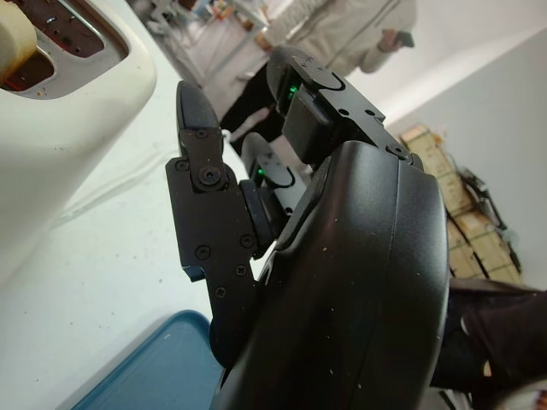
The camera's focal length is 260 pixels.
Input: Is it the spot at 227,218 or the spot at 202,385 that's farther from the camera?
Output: spot at 202,385
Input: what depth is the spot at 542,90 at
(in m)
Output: 2.1
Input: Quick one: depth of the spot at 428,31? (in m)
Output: 2.5
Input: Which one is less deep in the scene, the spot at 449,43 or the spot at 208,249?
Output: spot at 208,249
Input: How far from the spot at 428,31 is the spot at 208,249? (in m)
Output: 3.4
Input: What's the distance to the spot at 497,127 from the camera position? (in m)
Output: 2.3
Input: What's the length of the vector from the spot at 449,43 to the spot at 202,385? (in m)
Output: 3.3
